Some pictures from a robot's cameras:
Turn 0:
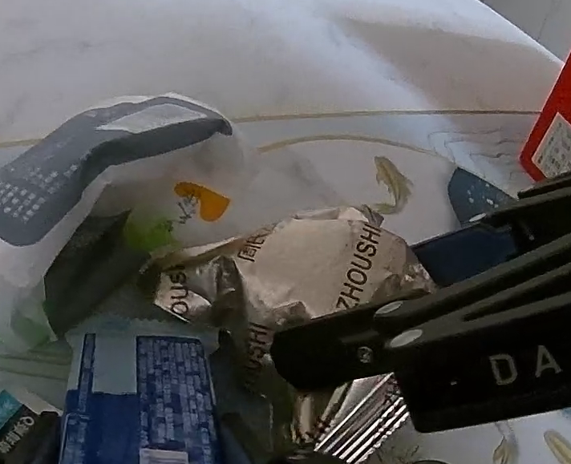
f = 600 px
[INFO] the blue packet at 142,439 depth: 136 millimetres
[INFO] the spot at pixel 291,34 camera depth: 424 millimetres
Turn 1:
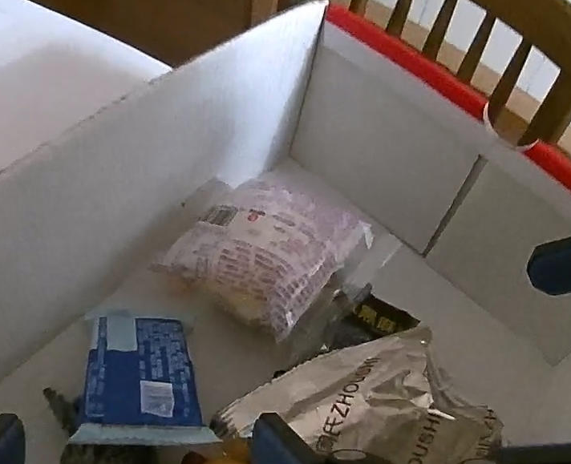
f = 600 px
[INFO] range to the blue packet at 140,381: 211 millimetres
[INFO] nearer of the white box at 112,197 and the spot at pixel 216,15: the white box at 112,197
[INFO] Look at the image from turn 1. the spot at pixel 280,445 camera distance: 121 millimetres
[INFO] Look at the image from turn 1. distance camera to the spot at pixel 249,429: 208 millimetres
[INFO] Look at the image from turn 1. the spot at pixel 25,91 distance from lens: 360 millimetres
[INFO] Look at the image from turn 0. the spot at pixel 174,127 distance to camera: 183 millimetres
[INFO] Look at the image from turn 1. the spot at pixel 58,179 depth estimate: 196 millimetres
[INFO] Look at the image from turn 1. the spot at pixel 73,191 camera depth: 208 millimetres
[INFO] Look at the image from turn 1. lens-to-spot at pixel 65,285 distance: 238 millimetres
